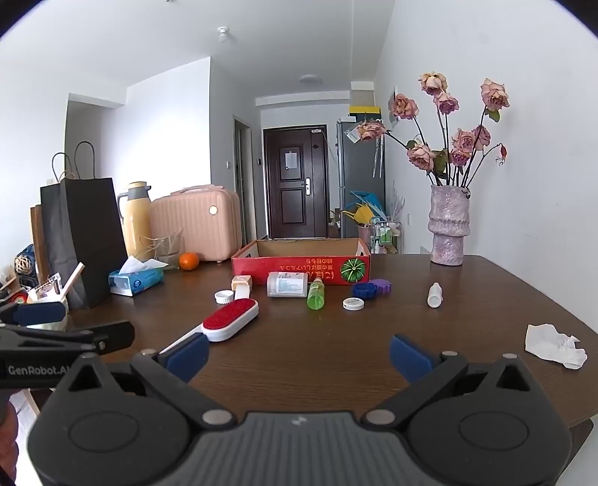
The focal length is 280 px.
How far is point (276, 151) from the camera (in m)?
4.859
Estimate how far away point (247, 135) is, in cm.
416.9
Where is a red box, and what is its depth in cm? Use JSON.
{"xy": [341, 262], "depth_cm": 63.6}
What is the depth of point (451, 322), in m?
0.444
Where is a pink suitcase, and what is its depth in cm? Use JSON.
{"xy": [206, 213], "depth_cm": 84.2}
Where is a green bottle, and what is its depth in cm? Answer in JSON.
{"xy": [316, 287], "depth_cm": 56.0}
